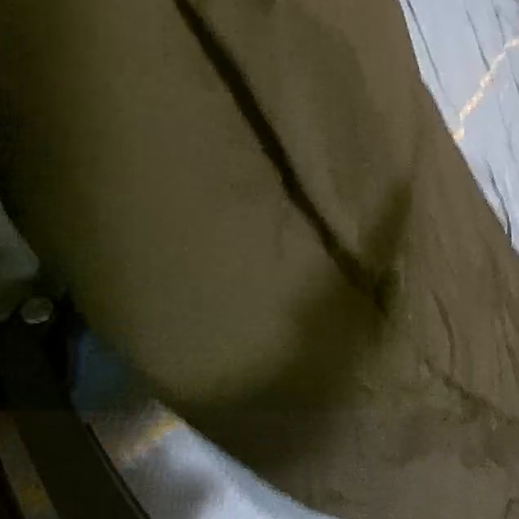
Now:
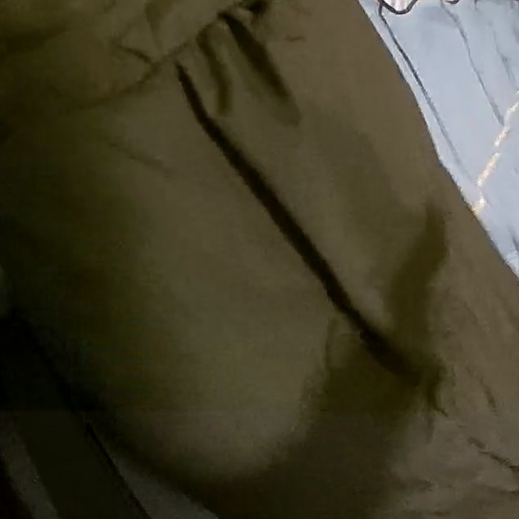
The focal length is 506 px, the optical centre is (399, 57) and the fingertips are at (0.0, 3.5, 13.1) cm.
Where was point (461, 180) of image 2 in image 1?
[442, 105]
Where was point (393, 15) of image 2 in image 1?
out of view
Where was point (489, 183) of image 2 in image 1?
[470, 118]
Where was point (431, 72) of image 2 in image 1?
[424, 5]
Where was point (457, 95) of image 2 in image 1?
[447, 32]
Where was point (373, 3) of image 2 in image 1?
out of view
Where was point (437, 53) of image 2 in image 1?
out of view
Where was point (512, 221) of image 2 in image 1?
[489, 159]
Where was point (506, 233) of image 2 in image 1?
[482, 167]
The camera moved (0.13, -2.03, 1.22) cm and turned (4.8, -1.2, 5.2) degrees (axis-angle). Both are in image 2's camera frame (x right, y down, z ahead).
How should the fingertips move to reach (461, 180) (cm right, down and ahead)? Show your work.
In image 1: (442, 105)
Lens distortion: too large to triangulate
Depth: about 31.0 cm
Right of the camera: about 3.9 cm
Down from the camera: about 7.8 cm
Offset = (right, down, depth) - fingertips = (3.9, 7.8, 31.0) - (0.0, 3.5, 13.1) = (3.9, 4.3, 17.9) cm
Between the fingers? no
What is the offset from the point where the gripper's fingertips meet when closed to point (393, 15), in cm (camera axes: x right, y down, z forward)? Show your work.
In image 1: out of view, so can't triangulate
Depth: about 33.4 cm
Right of the camera = (x - centre x) * depth / focal length = (393 - 399) * 33.4 / 506 = -0.4 cm
Down from the camera = (y - centre y) * depth / focal length = (15 - 57) * 33.4 / 506 = -2.8 cm
Offset = (right, down, depth) - fingertips = (-0.4, -2.8, 33.4) - (0.0, 3.5, 13.1) = (-0.4, -6.3, 20.3) cm
Between the fingers? no
